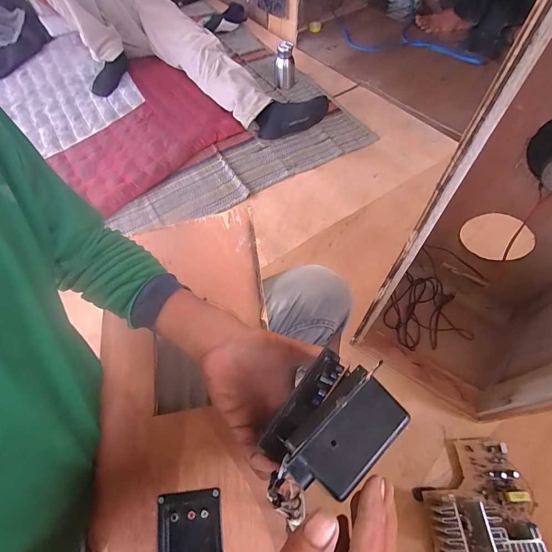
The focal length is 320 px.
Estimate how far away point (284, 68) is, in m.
1.100
